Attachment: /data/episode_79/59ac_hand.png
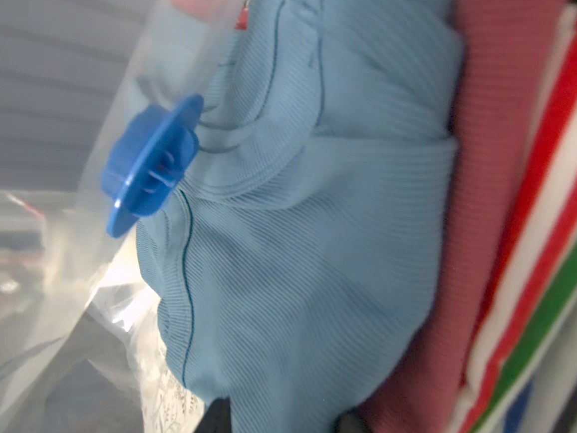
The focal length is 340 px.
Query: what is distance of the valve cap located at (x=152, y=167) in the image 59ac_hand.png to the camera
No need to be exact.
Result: 109 mm
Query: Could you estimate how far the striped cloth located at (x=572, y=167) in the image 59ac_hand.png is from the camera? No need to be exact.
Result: 74 mm
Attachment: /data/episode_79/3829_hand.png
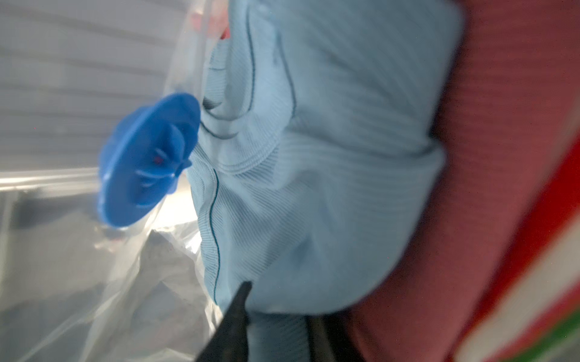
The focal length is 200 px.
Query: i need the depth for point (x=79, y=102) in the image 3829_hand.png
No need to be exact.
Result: 339 mm
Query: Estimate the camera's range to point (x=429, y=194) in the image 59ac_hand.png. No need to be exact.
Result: 84 mm
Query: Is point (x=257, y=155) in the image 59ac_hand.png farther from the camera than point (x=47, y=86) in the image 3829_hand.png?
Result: no
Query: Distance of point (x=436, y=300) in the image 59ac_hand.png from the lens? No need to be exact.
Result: 92 mm
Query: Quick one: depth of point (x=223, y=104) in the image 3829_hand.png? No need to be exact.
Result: 110 mm
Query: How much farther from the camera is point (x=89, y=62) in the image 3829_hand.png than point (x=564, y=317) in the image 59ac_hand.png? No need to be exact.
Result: 207 mm
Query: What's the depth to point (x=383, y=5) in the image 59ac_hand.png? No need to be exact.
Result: 80 mm
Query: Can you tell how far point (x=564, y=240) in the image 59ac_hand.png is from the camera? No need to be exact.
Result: 77 mm
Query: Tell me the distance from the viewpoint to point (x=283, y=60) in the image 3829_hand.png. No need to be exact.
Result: 66 mm
